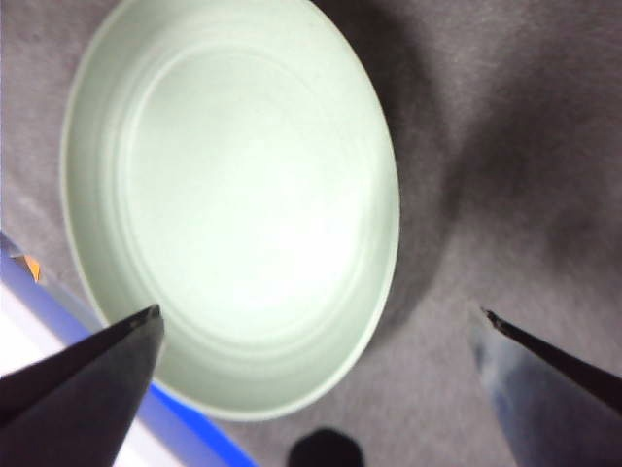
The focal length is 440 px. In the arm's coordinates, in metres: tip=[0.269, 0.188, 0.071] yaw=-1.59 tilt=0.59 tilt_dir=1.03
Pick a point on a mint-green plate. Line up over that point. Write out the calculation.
Mint-green plate: pixel (231, 199)
Going straight down, the gripper lands at: (371, 291)
Offset right in the picture ~ -0.077 m
Offset up in the picture ~ 0.034 m
Picture right, in the arm's axes = (cos(yaw), sin(yaw)) = (cos(-1.59), sin(-1.59)) = (-0.019, -1.000)
Picture up, in the arm's axes = (-sin(yaw), cos(yaw)) = (1.000, -0.019)
Move = offset right * picture right + offset up * picture up = -0.077 * (-0.019, -1.000) + 0.034 * (1.000, -0.019) = (0.035, 0.076) m
Goal = tip + move = (0.269, 0.188) + (0.035, 0.076) = (0.304, 0.264) m
Length of the move = sqrt(0.035**2 + 0.076**2) = 0.084 m
Lined up already (within 0.02 m)? 0.084 >= 0.02, so no
